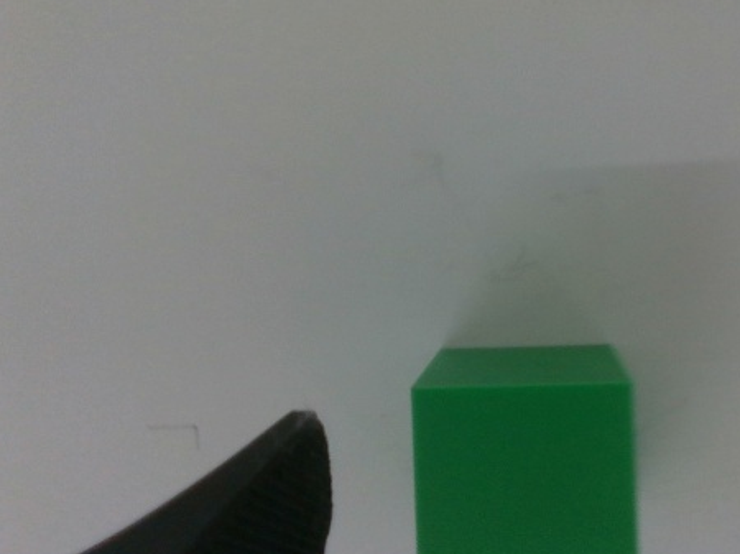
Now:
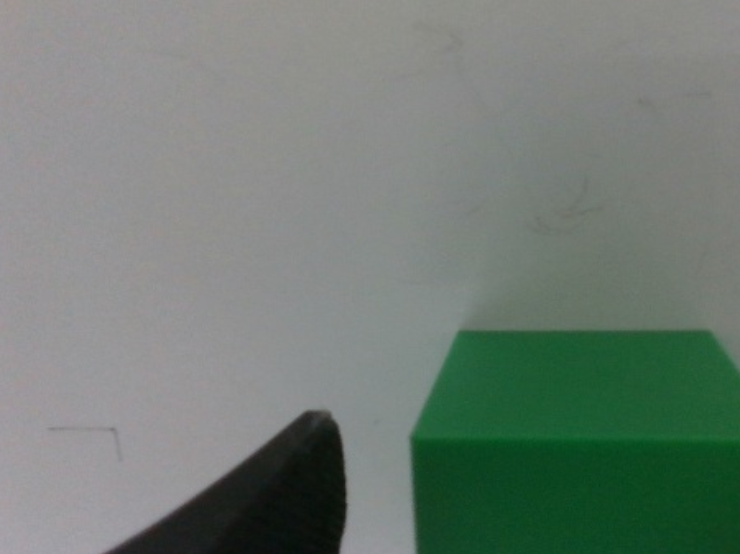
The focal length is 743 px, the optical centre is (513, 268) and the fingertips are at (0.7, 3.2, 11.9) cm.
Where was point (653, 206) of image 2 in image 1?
[568, 262]
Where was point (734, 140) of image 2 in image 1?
[617, 219]
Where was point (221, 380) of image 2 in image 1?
[273, 388]
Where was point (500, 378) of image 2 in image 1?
[468, 367]
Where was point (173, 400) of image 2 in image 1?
[238, 403]
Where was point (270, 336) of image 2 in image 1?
[309, 355]
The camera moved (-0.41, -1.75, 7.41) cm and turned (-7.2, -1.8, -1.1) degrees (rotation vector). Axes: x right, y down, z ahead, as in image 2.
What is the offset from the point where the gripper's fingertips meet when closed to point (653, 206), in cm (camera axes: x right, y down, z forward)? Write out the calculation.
In image 1: (568, 262)
Lens distortion: small
Corrected for the turn = (568, 262) rotated by (7.2, 1.8, 1.1) degrees = (593, 169)
Disparity in x = 593 - 653 = -60 px
Pixels from centre = 593 - 513 = 80 px
Depth = (focal length · move right - pixels from centre · move ahead) / disparity = (743 · (-0.41) - 80 · 7.41) / (-60) = (-304.63 - 592.8) / (-60) = -897.43 / (-60) = 15.0 cm
Right of the camera = (x - centre x) · depth / focal length = (653 - 513) · 15.0 / 743 = 2.8 cm
Down from the camera = (y - centre y) · depth / focal length = (206 - 268) · 15.0 / 743 = -1.3 cm
From the fingertips = (right, down, depth) - fingertips = (2.8, -1.3, 15.0) - (0.7, 3.2, 11.9) = (2.1, -4.5, 3.1) cm
If I closed now, would that point be between the fingertips? no
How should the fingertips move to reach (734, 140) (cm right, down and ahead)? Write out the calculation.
In image 1: (617, 219)
Lens distortion: small
Corrected for the turn = (617, 219) rotated by (7.2, 1.8, 1.1) degrees = (645, 126)
Disparity in x = 645 - 734 = -89 px
Pixels from centre = 645 - 513 = 132 px
Depth = (focal length · move right - pixels from centre · move ahead) / disparity = (743 · (-0.41) - 132 · 7.41) / (-89) = (-304.63 - 978.12) / (-89) = -1282.75 / (-89) = 14.4 cm
Right of the camera = (x - centre x) · depth / focal length = (734 - 513) · 14.4 / 743 = 4.3 cm
Down from the camera = (y - centre y) · depth / focal length = (140 - 268) · 14.4 / 743 = -2.5 cm
From the fingertips = (right, down, depth) - fingertips = (4.3, -2.5, 14.4) - (0.7, 3.2, 11.9) = (3.6, -5.7, 2.5) cm
If I closed now, would that point be between the fingertips? no
